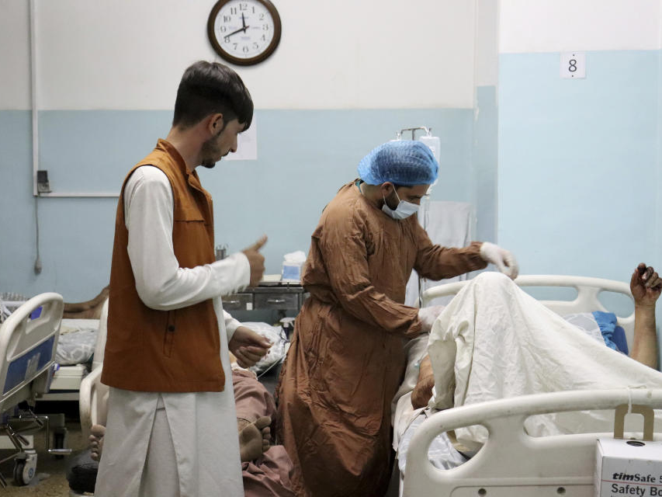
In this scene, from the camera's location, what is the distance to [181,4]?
4.98 m

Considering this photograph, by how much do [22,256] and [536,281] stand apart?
352cm

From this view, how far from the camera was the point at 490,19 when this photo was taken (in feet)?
15.2

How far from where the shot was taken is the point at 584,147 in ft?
11.5

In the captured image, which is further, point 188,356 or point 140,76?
point 140,76

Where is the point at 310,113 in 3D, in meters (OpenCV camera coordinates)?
(-0.14, -0.91, 5.04)

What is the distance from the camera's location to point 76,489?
2.46 meters

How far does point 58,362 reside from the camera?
13.4 feet

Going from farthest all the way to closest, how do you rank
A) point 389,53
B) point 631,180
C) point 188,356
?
point 389,53, point 631,180, point 188,356

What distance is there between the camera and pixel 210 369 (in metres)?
1.69

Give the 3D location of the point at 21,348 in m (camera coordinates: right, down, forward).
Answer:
(-1.28, 0.41, 3.10)

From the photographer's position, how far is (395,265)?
2.91 metres

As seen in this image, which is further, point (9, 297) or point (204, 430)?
point (9, 297)

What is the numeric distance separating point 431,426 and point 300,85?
3553 mm

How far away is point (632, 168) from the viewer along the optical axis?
3.45m

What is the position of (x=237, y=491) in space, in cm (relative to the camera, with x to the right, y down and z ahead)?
(-22, 57, 174)

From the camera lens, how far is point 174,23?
5.00m

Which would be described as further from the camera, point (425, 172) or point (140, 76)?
point (140, 76)

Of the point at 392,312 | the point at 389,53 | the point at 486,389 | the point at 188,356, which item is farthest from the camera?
the point at 389,53

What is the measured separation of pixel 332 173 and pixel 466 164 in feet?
2.97

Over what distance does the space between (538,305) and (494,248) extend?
52 centimetres

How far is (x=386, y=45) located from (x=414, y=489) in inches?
144

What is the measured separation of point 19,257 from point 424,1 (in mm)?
3246
